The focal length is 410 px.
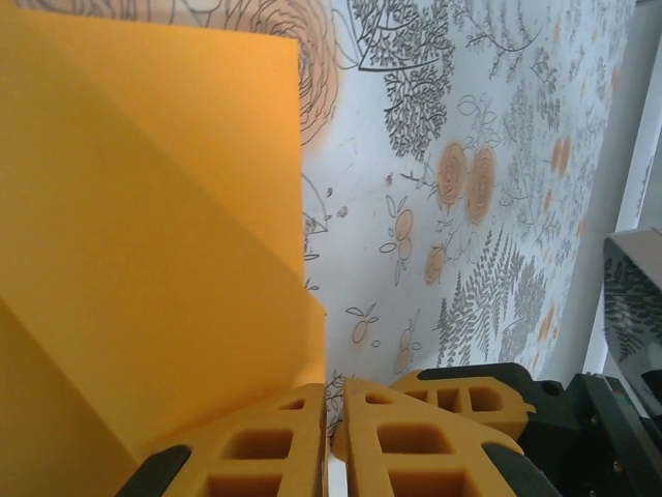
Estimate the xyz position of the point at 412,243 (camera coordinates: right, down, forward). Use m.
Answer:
(0.033, -0.002, 0.159)

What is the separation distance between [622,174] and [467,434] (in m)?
0.71

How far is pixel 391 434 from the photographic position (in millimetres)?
71

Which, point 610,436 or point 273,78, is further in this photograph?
point 610,436

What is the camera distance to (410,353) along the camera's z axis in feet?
0.59

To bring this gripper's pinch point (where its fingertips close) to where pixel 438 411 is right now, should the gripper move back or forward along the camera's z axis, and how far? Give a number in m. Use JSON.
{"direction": "back", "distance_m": 0.020}

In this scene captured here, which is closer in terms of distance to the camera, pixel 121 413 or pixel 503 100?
pixel 121 413

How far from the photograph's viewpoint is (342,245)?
12.3cm

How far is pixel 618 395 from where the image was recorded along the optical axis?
0.13m

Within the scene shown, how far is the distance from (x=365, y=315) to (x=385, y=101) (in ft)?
0.23

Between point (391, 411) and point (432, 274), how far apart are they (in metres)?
0.11

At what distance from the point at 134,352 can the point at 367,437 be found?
3.9cm

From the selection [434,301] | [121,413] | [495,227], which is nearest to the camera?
[121,413]

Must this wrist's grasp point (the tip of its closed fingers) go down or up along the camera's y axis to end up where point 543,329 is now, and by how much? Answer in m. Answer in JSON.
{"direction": "down", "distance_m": 0.059}

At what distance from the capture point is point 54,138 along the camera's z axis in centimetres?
4.9

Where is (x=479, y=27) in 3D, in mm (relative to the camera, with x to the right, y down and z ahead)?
(64, -92, 169)

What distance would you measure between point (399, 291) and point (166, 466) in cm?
11.4

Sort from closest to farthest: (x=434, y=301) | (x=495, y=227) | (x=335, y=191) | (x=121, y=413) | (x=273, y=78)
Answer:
1. (x=121, y=413)
2. (x=273, y=78)
3. (x=335, y=191)
4. (x=434, y=301)
5. (x=495, y=227)

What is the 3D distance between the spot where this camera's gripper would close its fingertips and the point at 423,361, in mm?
111

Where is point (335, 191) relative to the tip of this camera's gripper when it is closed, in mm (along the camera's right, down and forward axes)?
(1, -51, 21)

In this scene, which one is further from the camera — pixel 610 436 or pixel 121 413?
pixel 610 436

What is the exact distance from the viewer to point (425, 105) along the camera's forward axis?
146 millimetres

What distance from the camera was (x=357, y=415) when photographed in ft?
0.24

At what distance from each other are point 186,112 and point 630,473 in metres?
0.14

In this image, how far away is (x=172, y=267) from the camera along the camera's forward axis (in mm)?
64

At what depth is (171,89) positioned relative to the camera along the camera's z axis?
6.2cm

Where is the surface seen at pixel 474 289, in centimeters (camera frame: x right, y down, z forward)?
(8.5, 2.3, 23.3)
